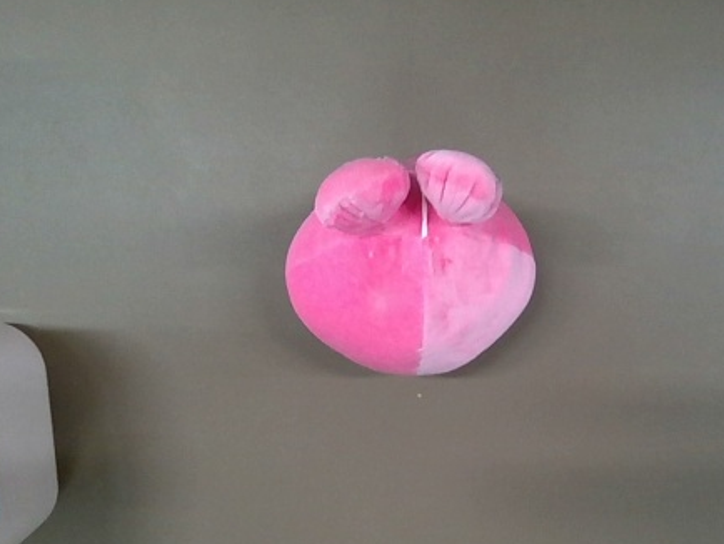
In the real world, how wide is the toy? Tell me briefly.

My estimate is 182 mm.

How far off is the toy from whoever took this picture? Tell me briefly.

It's roughly 420 mm from the lens.

